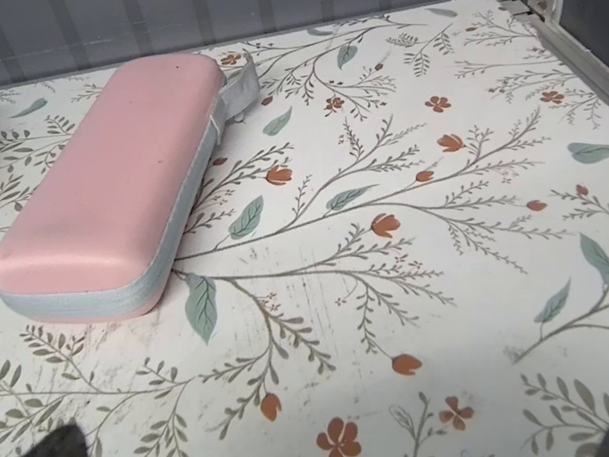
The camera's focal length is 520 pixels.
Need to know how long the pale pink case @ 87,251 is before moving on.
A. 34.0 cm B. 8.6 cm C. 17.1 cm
C
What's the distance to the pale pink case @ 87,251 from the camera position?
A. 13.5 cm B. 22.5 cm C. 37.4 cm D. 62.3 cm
B
